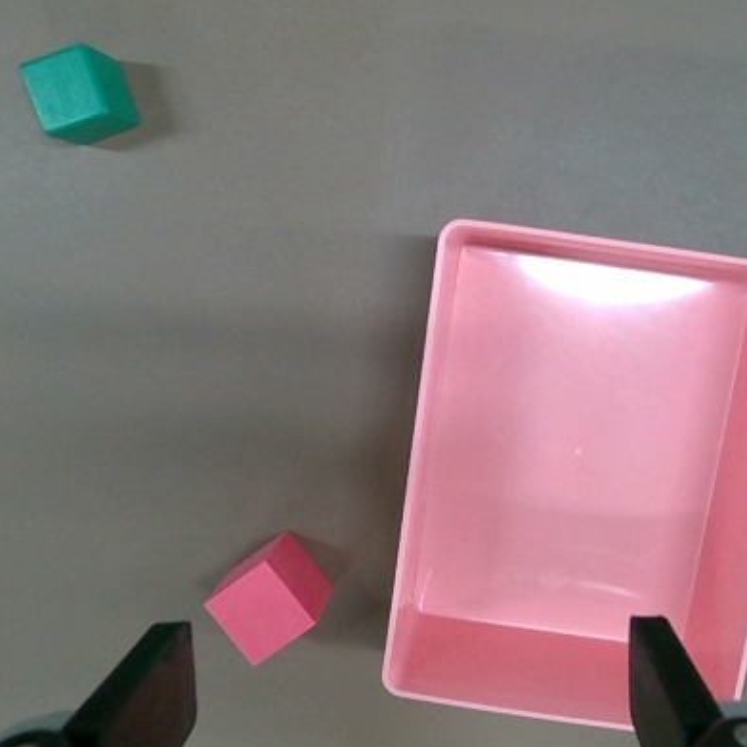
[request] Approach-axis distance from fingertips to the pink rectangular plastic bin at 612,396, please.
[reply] Approximately 39.6 centimetres
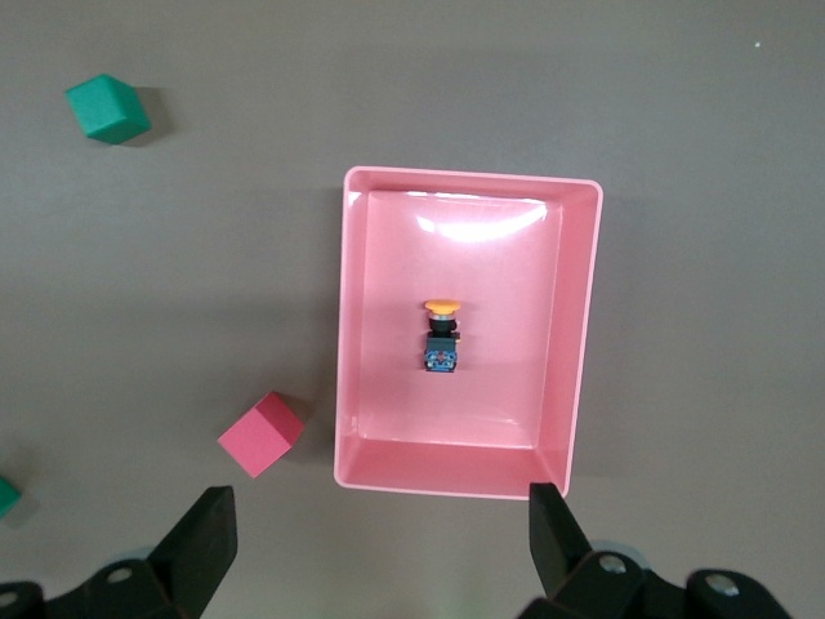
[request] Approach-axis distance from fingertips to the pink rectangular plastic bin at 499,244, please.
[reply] Approximately 41.0 centimetres
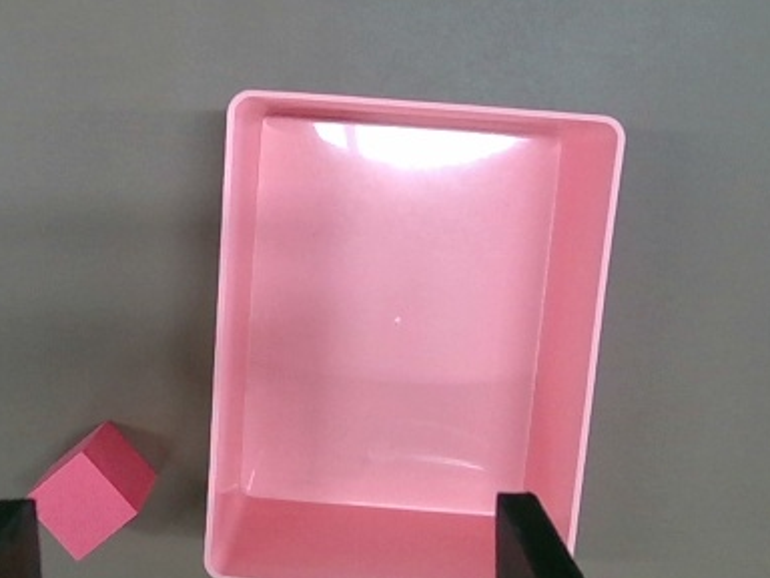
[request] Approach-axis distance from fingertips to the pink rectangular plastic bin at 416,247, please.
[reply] Approximately 41.1 centimetres
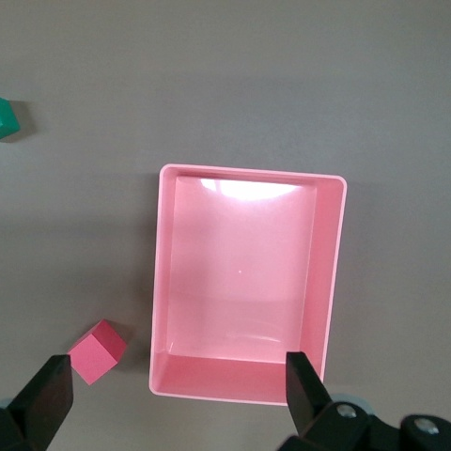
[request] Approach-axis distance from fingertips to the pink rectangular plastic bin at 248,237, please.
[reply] Approximately 40.8 centimetres
